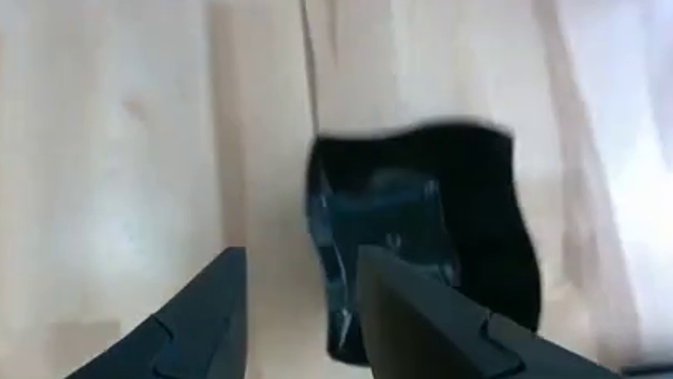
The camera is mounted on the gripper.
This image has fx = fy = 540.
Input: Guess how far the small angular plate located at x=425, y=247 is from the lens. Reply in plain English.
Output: The z-distance from the camera to the small angular plate located at x=425, y=247 is 23.0 centimeters.
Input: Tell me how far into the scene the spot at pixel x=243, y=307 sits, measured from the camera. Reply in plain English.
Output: From the lens, the spot at pixel x=243, y=307 is about 8.8 centimeters away.
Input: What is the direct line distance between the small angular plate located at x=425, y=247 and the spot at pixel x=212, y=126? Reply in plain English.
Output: The segment joining the small angular plate located at x=425, y=247 and the spot at pixel x=212, y=126 has a length of 10.3 centimeters.
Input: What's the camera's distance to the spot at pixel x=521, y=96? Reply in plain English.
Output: The spot at pixel x=521, y=96 lies at roughly 27.0 centimeters from the camera.
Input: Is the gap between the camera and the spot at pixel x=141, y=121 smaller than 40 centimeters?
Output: Yes
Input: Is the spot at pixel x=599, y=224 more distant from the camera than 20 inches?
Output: No
